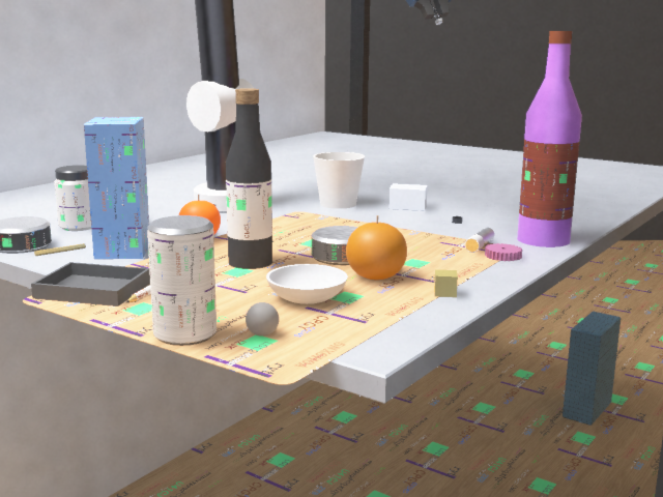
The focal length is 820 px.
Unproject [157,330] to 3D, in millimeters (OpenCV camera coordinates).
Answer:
(-177, 84, 827)

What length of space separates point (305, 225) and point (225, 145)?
20.3cm

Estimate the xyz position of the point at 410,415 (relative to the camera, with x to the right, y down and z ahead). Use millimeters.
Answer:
(221, 467, 2292)

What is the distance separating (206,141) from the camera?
54.27 inches

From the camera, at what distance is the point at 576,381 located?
7.365 ft

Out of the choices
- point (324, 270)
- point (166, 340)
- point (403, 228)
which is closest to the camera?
point (166, 340)

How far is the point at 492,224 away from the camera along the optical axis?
51.95 inches

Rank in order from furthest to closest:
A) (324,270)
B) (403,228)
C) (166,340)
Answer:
(403,228), (324,270), (166,340)

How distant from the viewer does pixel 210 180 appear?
4.559 ft

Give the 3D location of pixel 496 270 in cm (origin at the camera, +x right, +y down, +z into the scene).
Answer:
(21.7, 2.9, 108.2)

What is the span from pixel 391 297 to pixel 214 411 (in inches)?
50.96

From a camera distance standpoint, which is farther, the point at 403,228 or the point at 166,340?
the point at 403,228

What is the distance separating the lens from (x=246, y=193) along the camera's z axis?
1.046 m

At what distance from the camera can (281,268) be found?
990mm

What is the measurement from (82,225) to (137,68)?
1.987 feet

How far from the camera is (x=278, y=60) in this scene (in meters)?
2.125

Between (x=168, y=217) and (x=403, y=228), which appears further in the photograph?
(x=403, y=228)

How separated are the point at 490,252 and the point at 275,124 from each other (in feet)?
3.750

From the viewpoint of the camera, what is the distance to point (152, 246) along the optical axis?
2.636 feet

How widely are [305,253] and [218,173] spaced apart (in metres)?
0.308

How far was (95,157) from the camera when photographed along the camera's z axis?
107.5cm

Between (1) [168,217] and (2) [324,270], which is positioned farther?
(2) [324,270]

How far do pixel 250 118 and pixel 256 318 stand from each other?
1.022 ft
